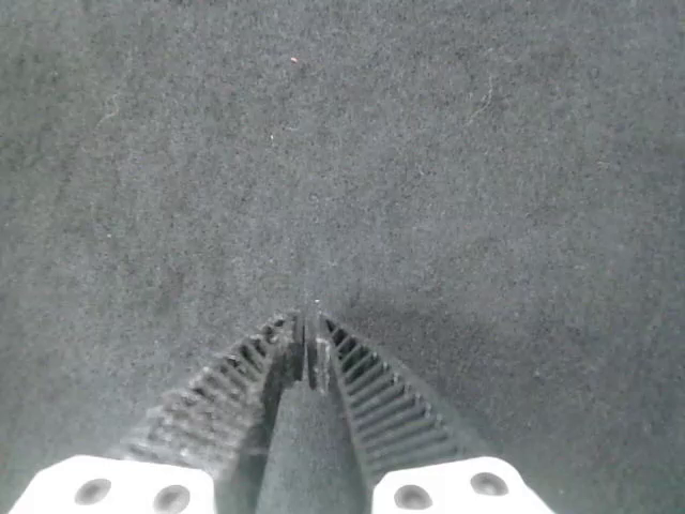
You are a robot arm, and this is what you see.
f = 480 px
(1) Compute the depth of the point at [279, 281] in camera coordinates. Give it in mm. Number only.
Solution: 138
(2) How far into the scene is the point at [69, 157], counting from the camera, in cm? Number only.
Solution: 14.7
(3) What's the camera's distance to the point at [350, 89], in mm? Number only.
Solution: 141
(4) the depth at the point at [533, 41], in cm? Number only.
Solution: 13.8
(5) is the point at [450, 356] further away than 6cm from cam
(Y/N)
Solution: Y
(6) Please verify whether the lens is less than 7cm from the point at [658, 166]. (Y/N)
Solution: N
